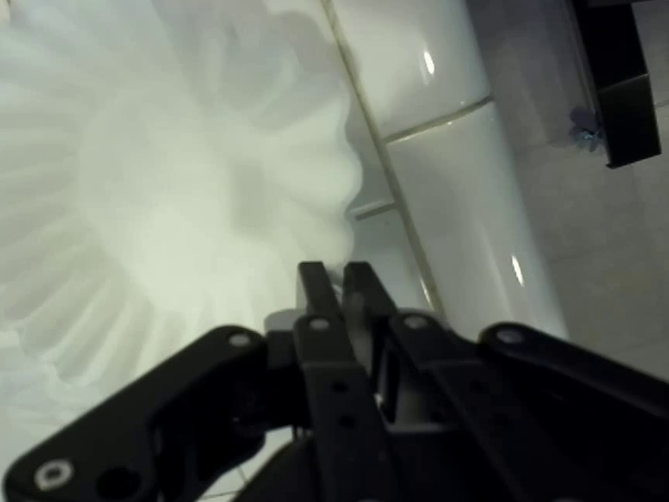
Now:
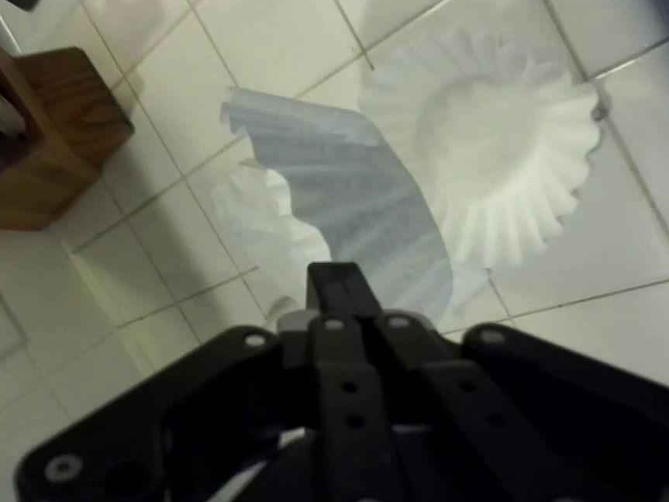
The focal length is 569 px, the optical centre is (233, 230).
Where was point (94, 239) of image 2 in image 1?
out of view
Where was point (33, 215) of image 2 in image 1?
out of view
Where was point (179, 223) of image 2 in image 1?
out of view
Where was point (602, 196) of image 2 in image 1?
hidden
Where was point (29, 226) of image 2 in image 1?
out of view
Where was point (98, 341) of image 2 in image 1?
out of view
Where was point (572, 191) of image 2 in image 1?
hidden
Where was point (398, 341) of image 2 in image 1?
on the gripper
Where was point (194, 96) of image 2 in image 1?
out of view
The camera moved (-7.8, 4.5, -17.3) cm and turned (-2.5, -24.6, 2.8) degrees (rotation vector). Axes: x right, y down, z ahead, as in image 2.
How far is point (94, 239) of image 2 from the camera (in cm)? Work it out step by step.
Match in image 1: out of view, so can't triangulate
Estimated depth ≈ 68.4 cm
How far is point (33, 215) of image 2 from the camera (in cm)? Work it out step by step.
Match in image 1: out of view, so can't triangulate
Estimated depth ≈ 61.4 cm
